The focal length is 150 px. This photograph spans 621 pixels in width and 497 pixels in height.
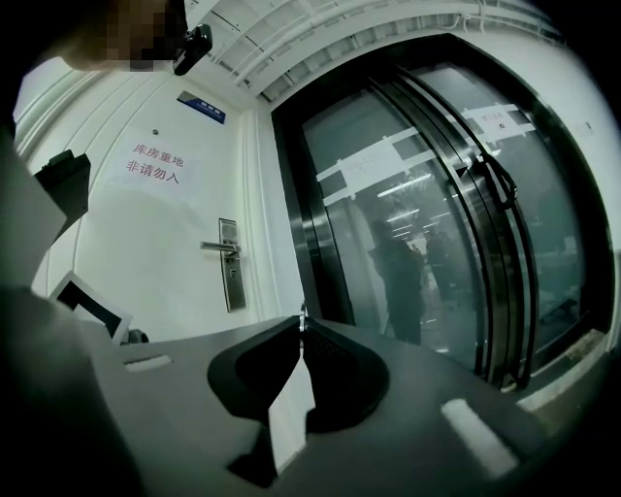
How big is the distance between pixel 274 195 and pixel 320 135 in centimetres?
60.9

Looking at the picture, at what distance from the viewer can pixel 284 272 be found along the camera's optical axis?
0.65m

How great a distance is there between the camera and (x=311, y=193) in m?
0.89

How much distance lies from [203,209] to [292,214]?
0.48 m

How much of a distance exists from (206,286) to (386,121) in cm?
119.4

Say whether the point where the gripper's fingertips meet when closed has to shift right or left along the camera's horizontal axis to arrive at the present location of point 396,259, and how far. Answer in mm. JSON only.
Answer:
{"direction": "right", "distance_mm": 414}

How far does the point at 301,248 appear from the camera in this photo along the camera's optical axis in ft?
2.60

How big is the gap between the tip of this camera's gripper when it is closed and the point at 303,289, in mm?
644

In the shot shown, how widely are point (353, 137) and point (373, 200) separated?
452mm

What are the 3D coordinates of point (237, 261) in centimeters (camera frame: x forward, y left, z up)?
(49.5, 25.8, -6.0)

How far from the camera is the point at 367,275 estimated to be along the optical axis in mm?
687

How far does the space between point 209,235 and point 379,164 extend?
85.8 cm

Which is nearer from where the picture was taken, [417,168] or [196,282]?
[196,282]

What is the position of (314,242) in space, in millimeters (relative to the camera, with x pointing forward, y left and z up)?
(834, -34, 16)

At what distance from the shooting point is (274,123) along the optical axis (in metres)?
1.02

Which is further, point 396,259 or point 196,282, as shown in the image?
point 396,259

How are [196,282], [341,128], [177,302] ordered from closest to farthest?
1. [177,302]
2. [196,282]
3. [341,128]

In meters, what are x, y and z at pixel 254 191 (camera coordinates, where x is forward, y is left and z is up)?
(0.625, 0.248, 0.244)

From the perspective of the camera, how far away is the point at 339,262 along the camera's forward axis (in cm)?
76.4

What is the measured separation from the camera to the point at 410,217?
0.60 m

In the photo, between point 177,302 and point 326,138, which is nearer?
point 177,302

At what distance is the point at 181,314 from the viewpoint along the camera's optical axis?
0.30 meters

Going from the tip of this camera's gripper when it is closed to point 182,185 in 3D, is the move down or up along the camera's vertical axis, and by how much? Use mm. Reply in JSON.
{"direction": "up", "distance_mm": 256}

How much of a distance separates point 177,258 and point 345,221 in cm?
74.2

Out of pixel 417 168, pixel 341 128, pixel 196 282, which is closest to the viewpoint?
pixel 196 282

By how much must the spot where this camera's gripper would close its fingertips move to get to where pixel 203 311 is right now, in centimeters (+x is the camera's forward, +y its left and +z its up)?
(25.1, 30.6, -14.3)

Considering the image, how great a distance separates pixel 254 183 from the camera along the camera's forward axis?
63.7cm
